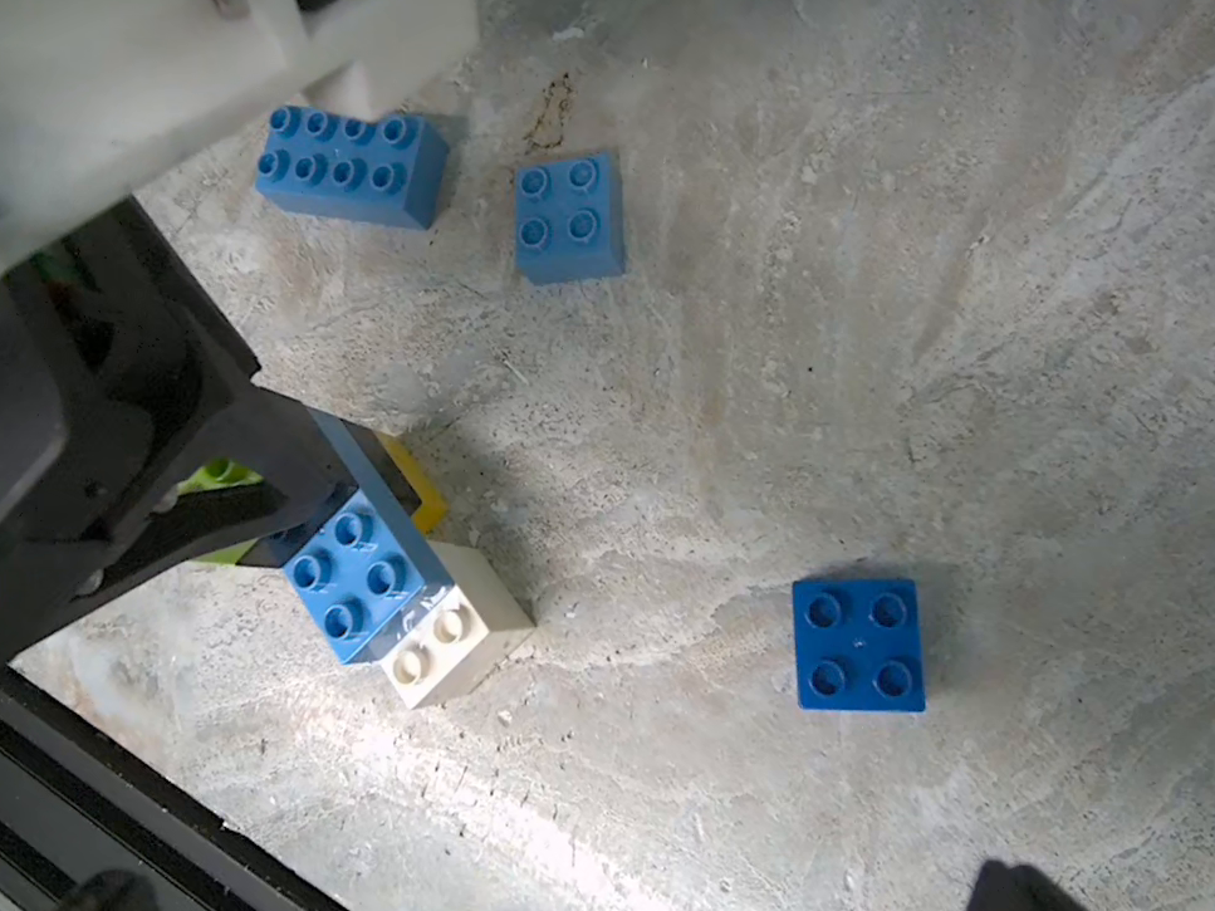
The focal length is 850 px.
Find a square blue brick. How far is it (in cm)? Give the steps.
Pixel: (857, 618)
Endpoints: (795, 647), (921, 645)
Apparent size = sqrt((921 - 795)^2 + (647 - 645)^2) = 126 px
Physical size ≈ 3.2 cm
Distance = focal length * physical size / apparent size = 850 * 3.2 / 126 = 21.6 cm
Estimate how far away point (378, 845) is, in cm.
27.2
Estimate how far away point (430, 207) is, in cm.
29.6
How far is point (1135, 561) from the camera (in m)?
0.227
